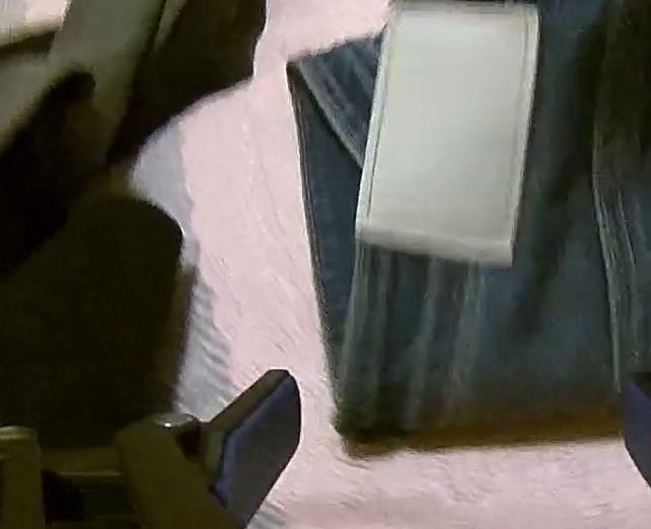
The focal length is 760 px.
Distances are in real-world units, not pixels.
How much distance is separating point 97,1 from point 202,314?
0.258m

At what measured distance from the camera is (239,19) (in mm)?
419

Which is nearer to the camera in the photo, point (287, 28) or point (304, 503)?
point (304, 503)

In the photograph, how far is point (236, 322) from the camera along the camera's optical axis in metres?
0.332

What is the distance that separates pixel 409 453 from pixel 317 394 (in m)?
0.045

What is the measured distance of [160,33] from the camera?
16.90 inches

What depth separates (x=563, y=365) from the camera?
27.1cm

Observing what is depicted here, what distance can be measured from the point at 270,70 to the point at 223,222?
10.0cm

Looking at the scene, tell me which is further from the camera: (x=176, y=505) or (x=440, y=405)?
(x=440, y=405)

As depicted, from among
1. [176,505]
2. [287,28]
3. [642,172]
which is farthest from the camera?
[287,28]

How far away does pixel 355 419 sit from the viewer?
0.953 feet

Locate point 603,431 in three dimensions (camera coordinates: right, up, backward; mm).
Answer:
(102, -64, -268)

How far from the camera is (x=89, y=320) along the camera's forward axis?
308mm

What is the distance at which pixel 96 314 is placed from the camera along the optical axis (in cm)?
31.0

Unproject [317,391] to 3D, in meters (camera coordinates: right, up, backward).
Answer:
(-0.004, -0.051, -0.305)

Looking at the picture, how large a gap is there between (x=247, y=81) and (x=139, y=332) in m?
0.168

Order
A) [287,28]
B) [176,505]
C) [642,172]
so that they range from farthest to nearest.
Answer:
[287,28], [642,172], [176,505]

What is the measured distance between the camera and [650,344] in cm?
26.4

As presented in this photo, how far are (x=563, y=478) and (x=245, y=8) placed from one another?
31.0 centimetres

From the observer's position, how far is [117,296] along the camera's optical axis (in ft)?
1.033

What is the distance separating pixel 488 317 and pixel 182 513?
0.211 m

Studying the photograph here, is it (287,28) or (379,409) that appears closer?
(379,409)

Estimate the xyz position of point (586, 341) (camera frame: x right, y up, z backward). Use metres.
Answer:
(0.096, -0.029, -0.270)
